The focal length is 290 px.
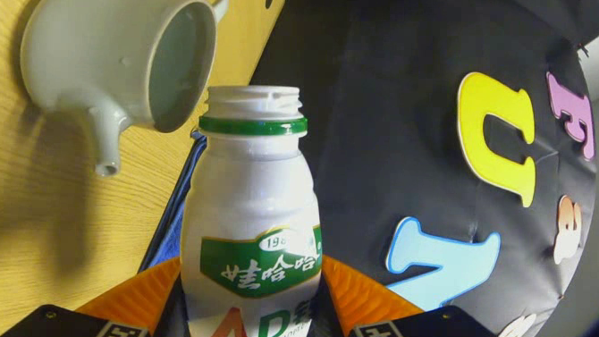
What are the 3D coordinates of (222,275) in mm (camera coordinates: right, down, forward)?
(-24, 41, 86)

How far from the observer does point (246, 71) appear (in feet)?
1.765

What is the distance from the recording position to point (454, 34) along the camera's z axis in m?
0.560

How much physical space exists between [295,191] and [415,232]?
0.461 meters

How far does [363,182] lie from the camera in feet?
1.645

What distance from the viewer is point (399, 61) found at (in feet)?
1.792

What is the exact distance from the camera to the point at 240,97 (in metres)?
0.081

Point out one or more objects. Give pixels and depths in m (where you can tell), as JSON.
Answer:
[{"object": "green label", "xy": [251, 236], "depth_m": 0.083}, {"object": "white teapot", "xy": [118, 54]}]

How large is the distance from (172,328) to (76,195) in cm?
17.7

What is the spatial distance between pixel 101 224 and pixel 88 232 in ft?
0.075

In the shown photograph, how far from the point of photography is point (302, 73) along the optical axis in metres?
0.541

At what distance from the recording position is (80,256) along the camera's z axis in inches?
8.05

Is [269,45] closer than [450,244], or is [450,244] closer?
[450,244]

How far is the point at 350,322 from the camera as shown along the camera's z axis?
0.275 ft

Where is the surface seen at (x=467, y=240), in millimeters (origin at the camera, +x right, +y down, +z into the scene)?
(336, 169, 478)

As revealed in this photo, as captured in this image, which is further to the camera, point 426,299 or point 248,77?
point 248,77

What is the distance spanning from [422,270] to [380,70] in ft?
1.475

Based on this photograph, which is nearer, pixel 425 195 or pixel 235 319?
pixel 235 319
